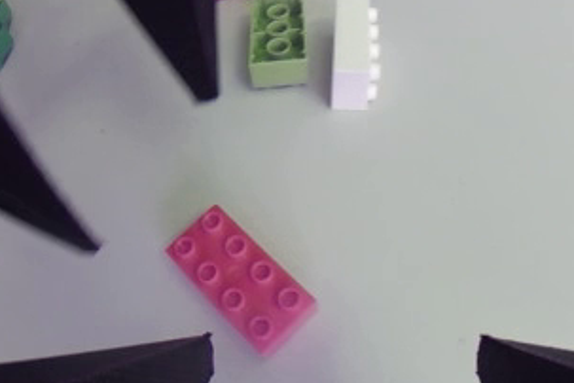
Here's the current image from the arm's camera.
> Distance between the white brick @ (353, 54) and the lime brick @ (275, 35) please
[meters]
Close to 0.050 meters.
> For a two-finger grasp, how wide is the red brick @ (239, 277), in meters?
Maybe 0.030 meters.
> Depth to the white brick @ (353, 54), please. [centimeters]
Somewhere near 20.3 centimeters.
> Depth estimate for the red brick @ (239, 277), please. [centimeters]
Around 16.9 centimeters.
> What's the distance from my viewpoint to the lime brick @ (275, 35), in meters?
0.219 meters from the camera.
